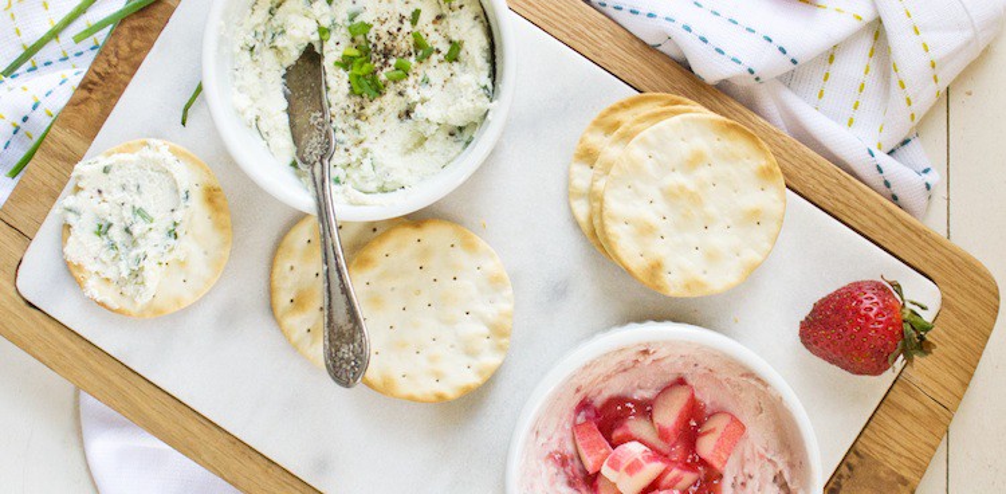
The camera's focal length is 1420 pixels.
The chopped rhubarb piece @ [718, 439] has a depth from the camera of 54.8 centimetres.
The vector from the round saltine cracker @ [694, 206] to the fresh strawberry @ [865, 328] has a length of 7.9 centimetres.
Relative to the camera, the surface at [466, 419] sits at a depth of 56.3 centimetres.
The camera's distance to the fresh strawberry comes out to 53.3 centimetres.
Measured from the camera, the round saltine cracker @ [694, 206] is 54.9 centimetres away.
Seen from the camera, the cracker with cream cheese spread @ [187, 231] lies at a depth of 54.5 centimetres.
